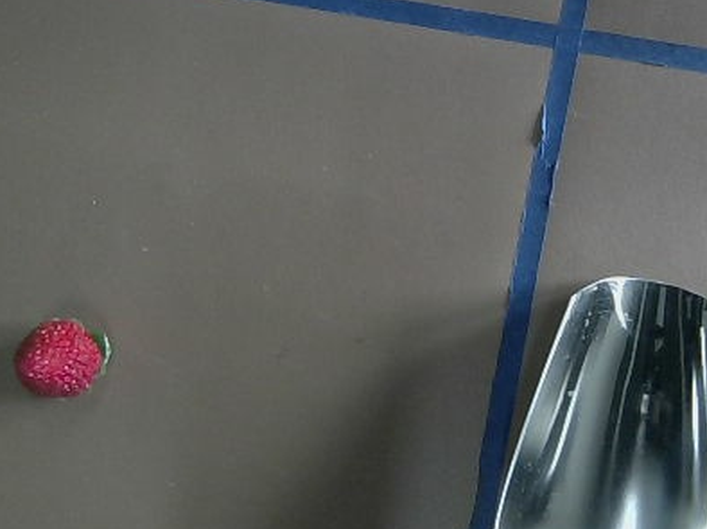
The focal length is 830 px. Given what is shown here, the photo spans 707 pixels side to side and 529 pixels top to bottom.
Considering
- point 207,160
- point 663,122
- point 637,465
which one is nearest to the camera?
point 637,465

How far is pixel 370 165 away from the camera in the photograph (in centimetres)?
34.5

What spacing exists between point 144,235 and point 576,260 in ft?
0.593

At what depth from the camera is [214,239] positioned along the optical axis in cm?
35.4

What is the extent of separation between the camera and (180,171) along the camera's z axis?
0.356 m

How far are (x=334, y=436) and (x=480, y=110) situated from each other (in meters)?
0.147

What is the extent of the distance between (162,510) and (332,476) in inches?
2.85

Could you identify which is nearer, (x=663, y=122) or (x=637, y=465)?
(x=637, y=465)

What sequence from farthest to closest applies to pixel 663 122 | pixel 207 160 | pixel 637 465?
1. pixel 207 160
2. pixel 663 122
3. pixel 637 465

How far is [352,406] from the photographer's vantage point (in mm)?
344

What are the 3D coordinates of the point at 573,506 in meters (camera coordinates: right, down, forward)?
(0.082, 0.091, 0.308)

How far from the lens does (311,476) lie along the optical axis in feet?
1.136

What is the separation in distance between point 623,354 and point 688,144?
90mm

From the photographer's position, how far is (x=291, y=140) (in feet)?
1.148

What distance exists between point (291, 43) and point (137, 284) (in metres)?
0.120

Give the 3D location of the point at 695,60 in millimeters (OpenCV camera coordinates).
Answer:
(140, -84, 327)

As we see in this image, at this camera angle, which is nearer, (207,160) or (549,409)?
(549,409)

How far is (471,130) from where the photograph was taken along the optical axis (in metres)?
0.339

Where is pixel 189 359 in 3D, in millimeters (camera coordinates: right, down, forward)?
(-68, 39, 354)

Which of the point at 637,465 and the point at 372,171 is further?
the point at 372,171

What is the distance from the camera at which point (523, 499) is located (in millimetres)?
310

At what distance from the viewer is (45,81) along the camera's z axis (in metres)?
0.366

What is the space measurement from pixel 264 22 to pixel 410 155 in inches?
3.31
